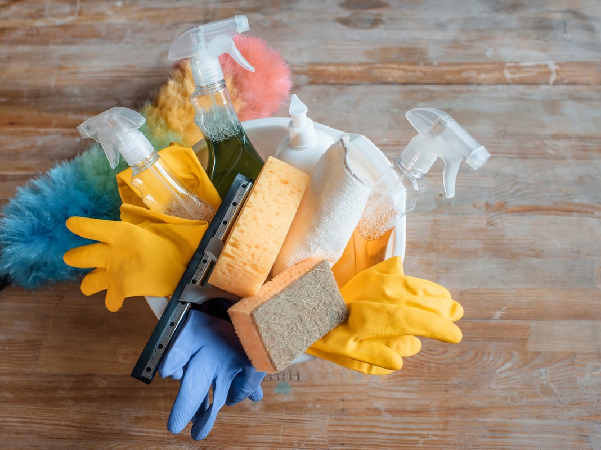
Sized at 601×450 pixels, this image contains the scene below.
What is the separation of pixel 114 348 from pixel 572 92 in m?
0.67

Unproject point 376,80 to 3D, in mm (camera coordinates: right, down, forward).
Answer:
(101, -193, 669)

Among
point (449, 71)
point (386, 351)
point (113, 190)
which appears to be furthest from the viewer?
point (449, 71)

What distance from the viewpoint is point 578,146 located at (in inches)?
25.5

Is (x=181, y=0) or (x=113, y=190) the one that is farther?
(x=181, y=0)

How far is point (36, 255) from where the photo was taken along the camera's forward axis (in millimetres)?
568

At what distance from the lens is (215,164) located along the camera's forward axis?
21.1 inches

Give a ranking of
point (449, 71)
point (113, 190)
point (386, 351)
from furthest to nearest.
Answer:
point (449, 71), point (113, 190), point (386, 351)

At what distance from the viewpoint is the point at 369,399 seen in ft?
1.93

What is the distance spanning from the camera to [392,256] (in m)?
0.45

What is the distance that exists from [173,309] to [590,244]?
1.66 ft

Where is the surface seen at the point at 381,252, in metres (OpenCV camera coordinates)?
(0.08, 0.03, 0.49)

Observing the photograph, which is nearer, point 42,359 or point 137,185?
point 137,185

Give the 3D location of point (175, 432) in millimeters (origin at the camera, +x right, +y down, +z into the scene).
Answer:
(-101, 168, 409)

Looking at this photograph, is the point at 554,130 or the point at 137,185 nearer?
the point at 137,185

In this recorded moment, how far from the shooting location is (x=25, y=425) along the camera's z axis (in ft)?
1.94

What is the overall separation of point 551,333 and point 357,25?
47 cm

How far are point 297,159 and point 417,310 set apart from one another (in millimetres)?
182

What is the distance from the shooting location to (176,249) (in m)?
0.45

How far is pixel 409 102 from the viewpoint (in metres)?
0.66

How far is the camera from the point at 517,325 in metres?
0.60

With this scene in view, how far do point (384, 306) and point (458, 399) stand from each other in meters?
0.24

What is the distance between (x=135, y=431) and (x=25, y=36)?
561 millimetres
